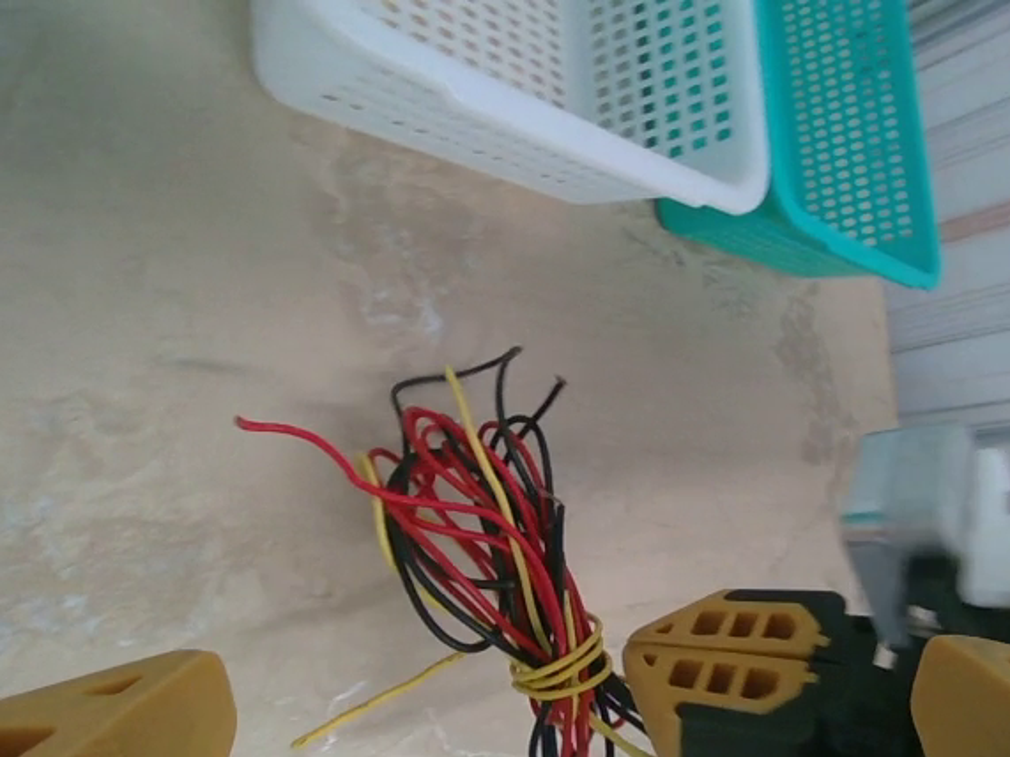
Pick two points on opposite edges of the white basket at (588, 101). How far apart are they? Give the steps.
Actual span ≈ 23.4 cm
Edges: (292, 107), (763, 107)
Apparent span = 763 - 292 = 471 px
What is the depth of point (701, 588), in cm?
44.7
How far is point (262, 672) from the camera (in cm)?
25.7
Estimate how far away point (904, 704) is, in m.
0.174
